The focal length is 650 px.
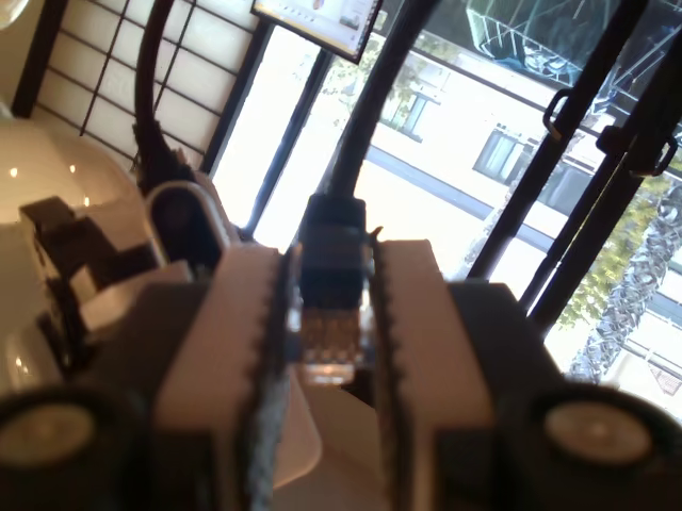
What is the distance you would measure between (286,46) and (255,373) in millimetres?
2869

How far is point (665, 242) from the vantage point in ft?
10.010

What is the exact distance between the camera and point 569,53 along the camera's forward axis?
2.628 meters

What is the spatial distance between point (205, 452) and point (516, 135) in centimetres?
305.3

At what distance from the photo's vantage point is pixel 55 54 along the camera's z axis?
2921 millimetres

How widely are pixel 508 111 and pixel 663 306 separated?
1.166 metres

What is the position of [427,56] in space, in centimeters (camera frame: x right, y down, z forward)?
(41.6, -94.7, 303.9)

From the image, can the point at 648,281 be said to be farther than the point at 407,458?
Yes

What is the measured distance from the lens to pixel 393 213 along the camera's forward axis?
3125 mm

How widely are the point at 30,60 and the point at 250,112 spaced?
0.989 m

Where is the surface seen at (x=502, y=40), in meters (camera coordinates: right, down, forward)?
(0.701, -0.937, 2.795)

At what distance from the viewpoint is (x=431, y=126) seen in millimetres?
3069

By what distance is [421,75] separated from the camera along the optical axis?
10.017 ft

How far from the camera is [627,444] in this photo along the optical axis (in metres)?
0.066

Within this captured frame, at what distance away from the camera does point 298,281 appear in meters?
0.113

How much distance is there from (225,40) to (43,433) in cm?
282.8

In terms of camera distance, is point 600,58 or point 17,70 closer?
point 600,58

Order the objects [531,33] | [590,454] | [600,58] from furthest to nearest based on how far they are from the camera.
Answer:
1. [531,33]
2. [600,58]
3. [590,454]

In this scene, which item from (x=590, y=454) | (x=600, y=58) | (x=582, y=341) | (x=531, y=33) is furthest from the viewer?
(x=582, y=341)

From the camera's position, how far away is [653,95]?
2.066 meters

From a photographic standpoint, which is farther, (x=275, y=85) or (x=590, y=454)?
(x=275, y=85)

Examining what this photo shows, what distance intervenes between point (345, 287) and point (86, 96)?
3081 mm

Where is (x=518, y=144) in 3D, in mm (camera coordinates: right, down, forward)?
(816, -525, 2955)
